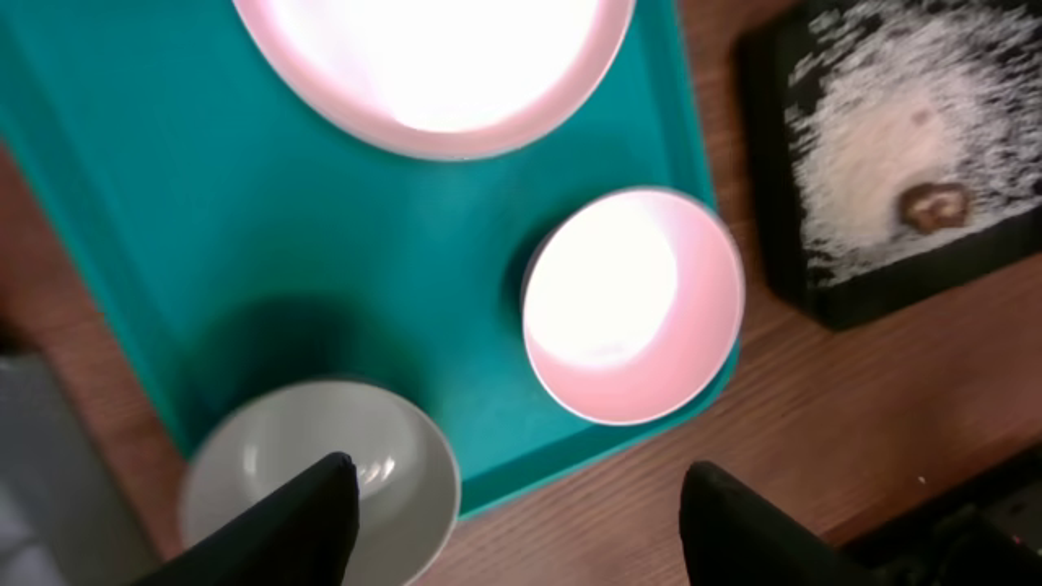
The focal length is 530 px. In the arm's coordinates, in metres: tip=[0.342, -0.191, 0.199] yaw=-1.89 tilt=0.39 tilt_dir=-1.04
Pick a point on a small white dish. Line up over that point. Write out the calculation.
Small white dish: pixel (319, 417)
Going straight down, the gripper lands at: (424, 296)
Gap right in the image ≈ -0.055 m
Gap up in the image ≈ -0.060 m
Image right, in the arm's axes = (cos(yaw), sin(yaw)) = (cos(-1.89), sin(-1.89)) = (-0.314, -0.949)
Image up, in the arm's axes = (-sin(yaw), cos(yaw)) = (0.949, -0.314)
Move = gap right × image right + gap up × image up = -0.055 × (-0.314, -0.949) + (-0.060) × (0.949, -0.314) = (-0.040, 0.071) m
Goal = tip + move = (0.342, -0.191) + (-0.040, 0.071) = (0.302, -0.120) m
Distance to move = √((-0.040)² + 0.071²) = 0.081 m
Already lined up (within 0.02 m)? 0.081 ≥ 0.02, so no
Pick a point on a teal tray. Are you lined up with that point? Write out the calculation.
Teal tray: pixel (295, 254)
Going straight down, the gripper lands at: (424, 296)
Gap right in the image ≈ -0.063 m
Gap up in the image ≈ 0.024 m
Image right, in the arm's axes = (cos(yaw), sin(yaw)) = (cos(-1.89), sin(-1.89)) = (-0.314, -0.949)
Image up, in the arm's axes = (-sin(yaw), cos(yaw)) = (0.949, -0.314)
Move = gap right × image right + gap up × image up = -0.063 × (-0.314, -0.949) + 0.024 × (0.949, -0.314) = (0.043, 0.052) m
Goal = tip + move = (0.342, -0.191) + (0.043, 0.052) = (0.385, -0.139) m
Distance to move = √(0.043² + 0.052²) = 0.067 m
Lined up (within 0.02 m)? 0.067 ≥ 0.02, so no
